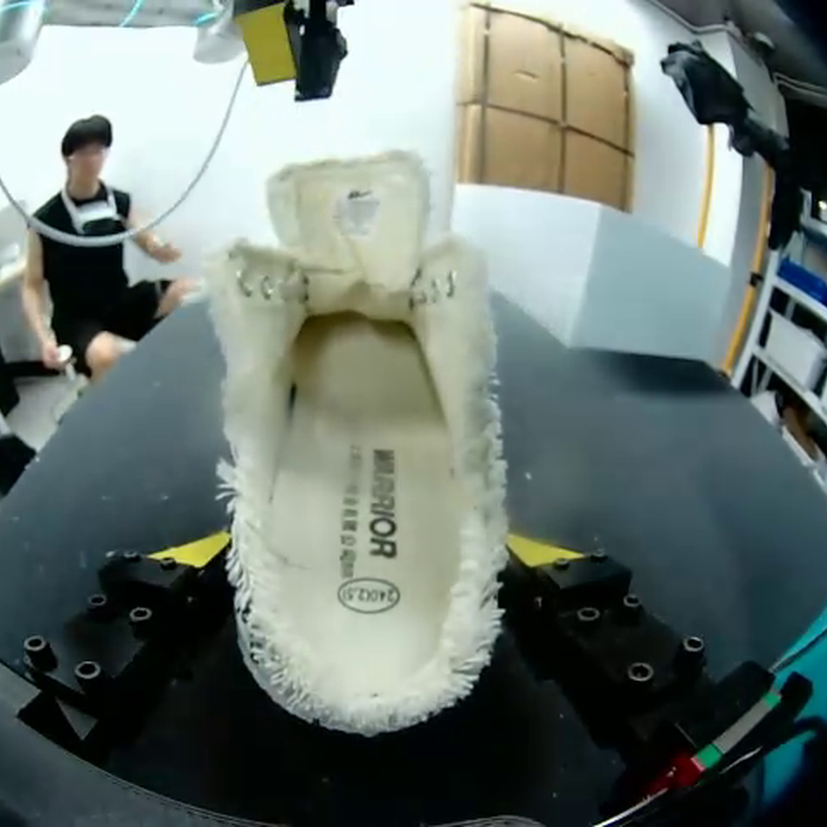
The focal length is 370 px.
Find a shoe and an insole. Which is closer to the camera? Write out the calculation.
Shoe: at (369, 345), depth ≈ 17.8 cm
Insole: at (362, 519), depth ≈ 11.6 cm
Depths: 11.6 < 17.8
Closer to the camera: insole
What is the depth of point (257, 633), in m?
0.066
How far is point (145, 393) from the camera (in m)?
0.212
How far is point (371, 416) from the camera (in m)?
0.156
